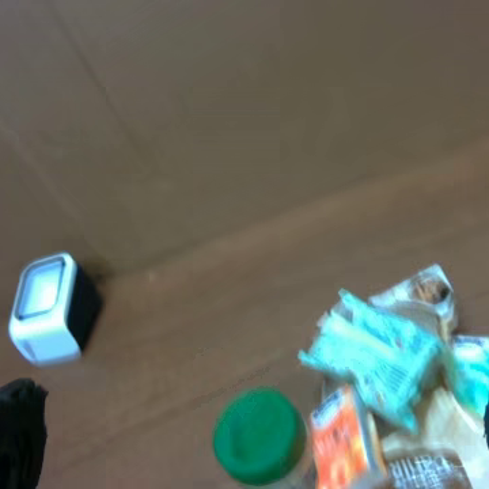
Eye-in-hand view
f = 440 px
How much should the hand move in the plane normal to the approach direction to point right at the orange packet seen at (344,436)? right: 5cm, down: 18cm
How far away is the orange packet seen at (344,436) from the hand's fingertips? approx. 24cm
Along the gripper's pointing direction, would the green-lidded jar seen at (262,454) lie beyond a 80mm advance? yep
